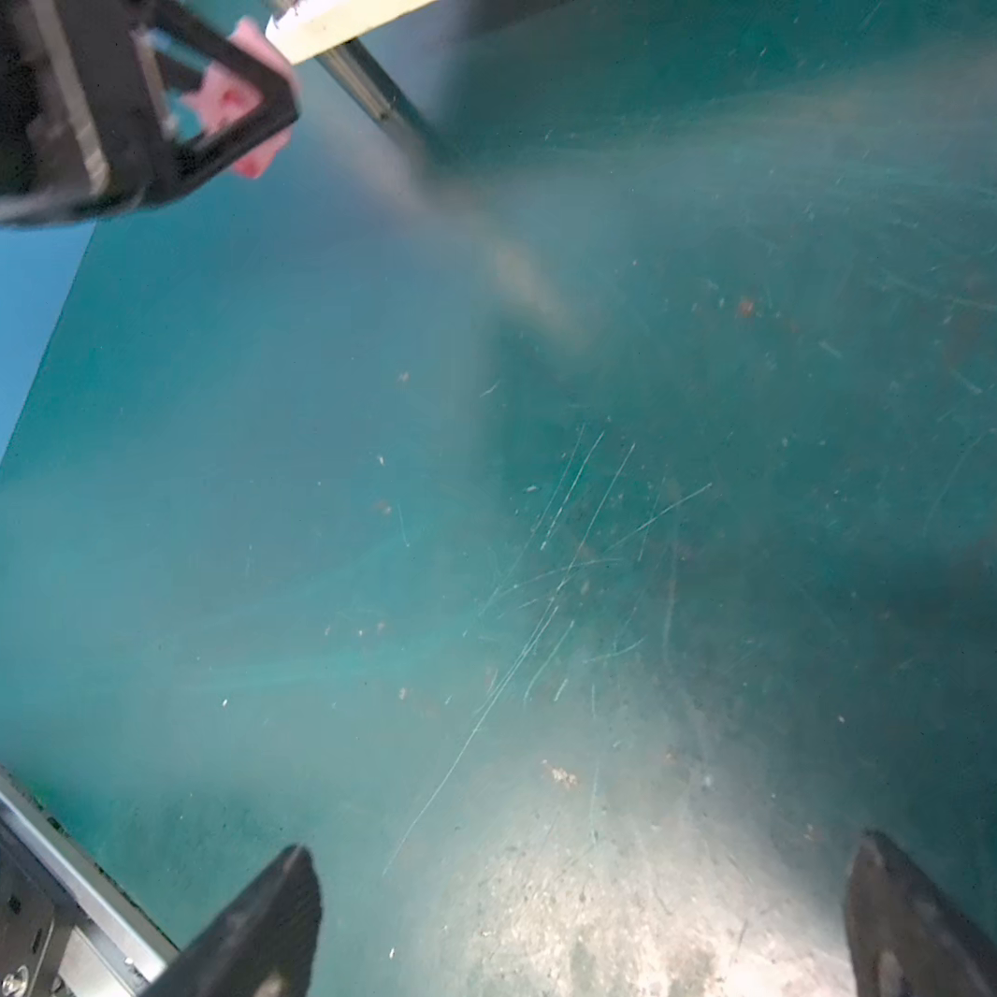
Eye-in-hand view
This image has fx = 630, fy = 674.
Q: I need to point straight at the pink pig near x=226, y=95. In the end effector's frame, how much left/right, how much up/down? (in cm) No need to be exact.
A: Shift 12 centimetres left and 11 centimetres up.
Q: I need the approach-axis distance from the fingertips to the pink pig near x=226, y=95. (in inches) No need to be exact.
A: 8 inches more.
